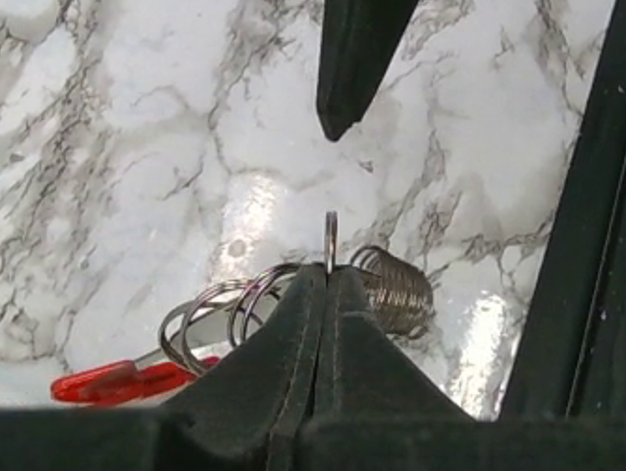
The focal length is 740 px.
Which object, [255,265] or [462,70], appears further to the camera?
[462,70]

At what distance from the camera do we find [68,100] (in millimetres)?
400

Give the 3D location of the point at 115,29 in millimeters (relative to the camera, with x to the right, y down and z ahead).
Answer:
(-113, -119, 422)

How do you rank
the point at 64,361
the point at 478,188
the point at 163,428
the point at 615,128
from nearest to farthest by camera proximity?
the point at 163,428, the point at 64,361, the point at 478,188, the point at 615,128

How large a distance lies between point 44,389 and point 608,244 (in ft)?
0.988

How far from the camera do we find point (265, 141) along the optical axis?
0.404 metres

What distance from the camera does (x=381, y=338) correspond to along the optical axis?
0.104 meters

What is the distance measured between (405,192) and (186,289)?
128 millimetres

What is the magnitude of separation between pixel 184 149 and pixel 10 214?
3.61 inches

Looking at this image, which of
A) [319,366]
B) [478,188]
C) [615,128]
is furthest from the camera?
[615,128]

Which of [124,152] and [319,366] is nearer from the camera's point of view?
[319,366]

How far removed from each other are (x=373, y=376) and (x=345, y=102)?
66 millimetres

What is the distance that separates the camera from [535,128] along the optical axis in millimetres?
430

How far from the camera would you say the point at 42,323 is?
1.153 ft

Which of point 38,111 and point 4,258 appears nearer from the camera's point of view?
point 4,258

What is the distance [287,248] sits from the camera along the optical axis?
1.247 feet

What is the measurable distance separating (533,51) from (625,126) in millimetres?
74

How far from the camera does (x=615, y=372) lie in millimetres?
375

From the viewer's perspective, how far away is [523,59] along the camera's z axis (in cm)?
45.1

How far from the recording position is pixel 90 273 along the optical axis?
1.192 feet

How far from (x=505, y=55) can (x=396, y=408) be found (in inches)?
16.09

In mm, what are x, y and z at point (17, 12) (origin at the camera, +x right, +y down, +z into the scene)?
(-167, -127, 419)

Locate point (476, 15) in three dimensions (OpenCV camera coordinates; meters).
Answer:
(0.106, -0.142, 0.461)
